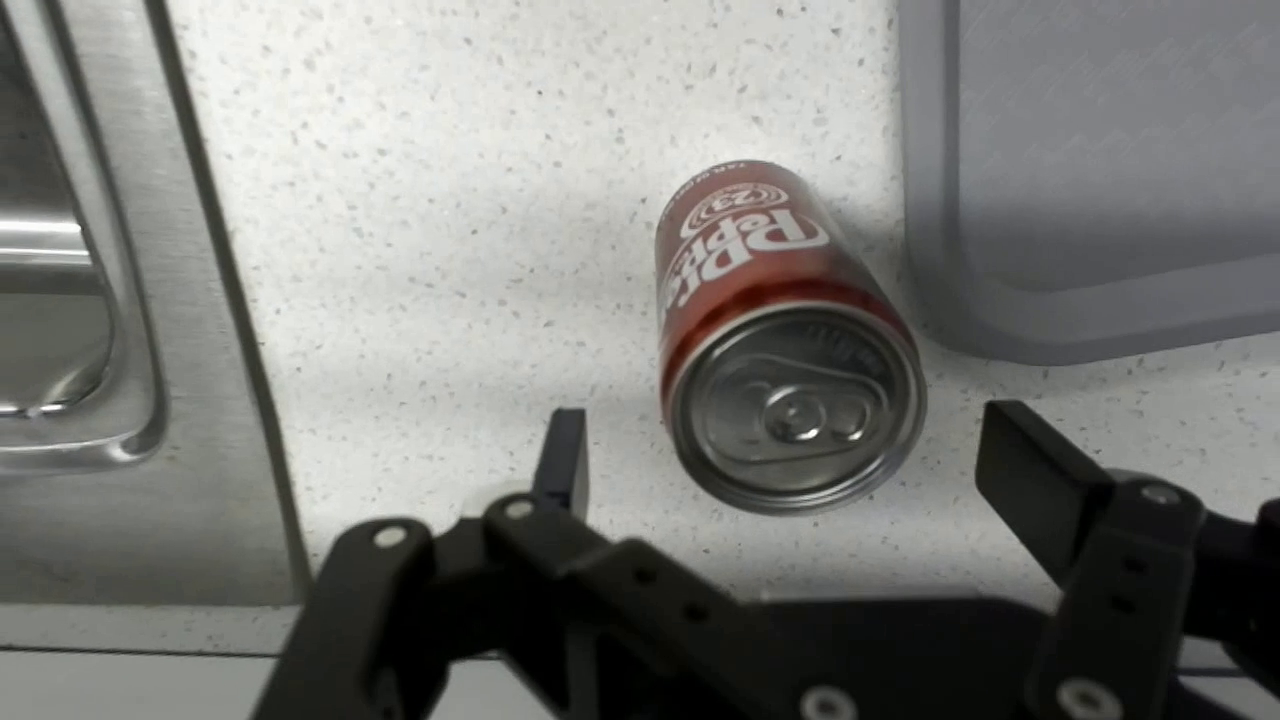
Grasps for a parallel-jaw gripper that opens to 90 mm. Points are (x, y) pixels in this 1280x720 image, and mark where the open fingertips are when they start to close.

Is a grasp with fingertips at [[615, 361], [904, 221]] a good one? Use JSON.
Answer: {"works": true}

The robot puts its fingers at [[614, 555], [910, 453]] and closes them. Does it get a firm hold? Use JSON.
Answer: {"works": false, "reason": "slips"}

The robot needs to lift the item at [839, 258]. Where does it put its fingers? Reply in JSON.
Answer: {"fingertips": [[627, 390], [934, 301]]}

